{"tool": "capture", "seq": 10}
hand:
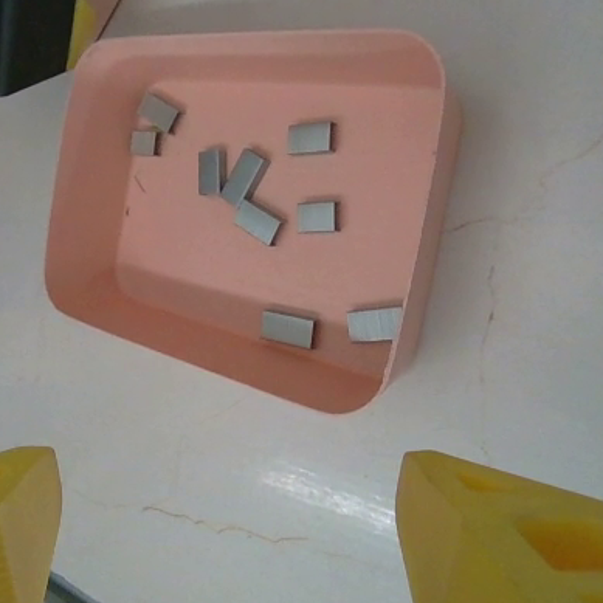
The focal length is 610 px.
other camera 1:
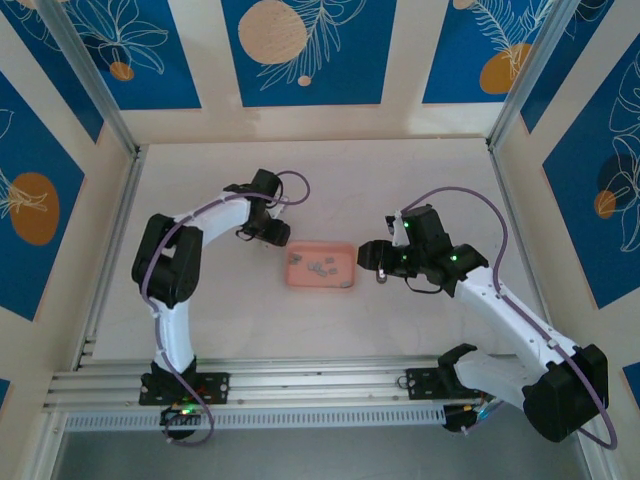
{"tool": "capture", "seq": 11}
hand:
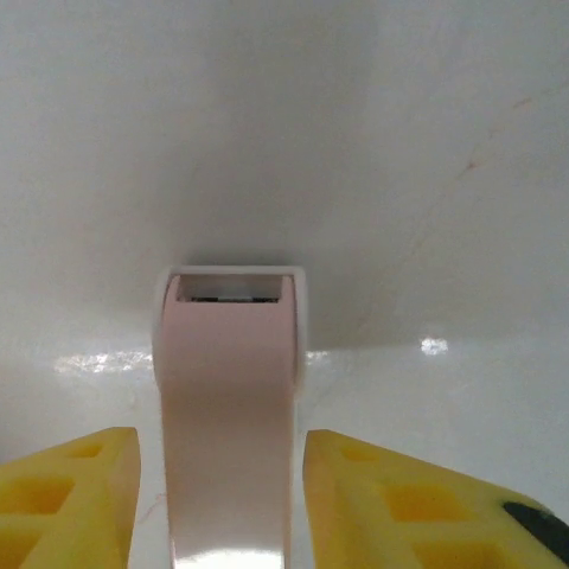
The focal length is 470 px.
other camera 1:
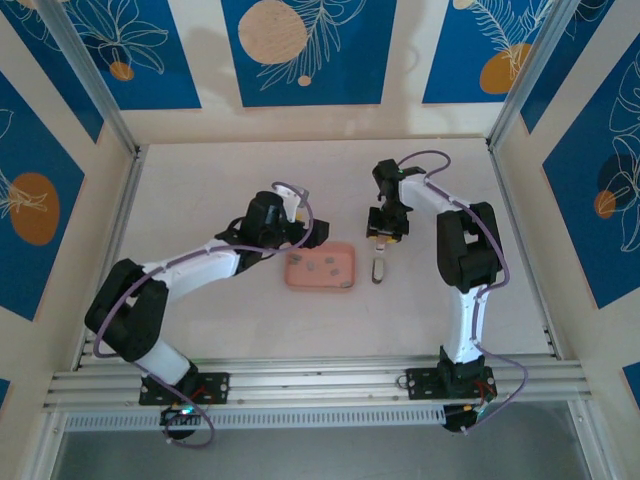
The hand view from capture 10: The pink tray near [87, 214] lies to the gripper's left.
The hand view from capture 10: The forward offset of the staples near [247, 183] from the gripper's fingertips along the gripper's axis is 7.5 inches.
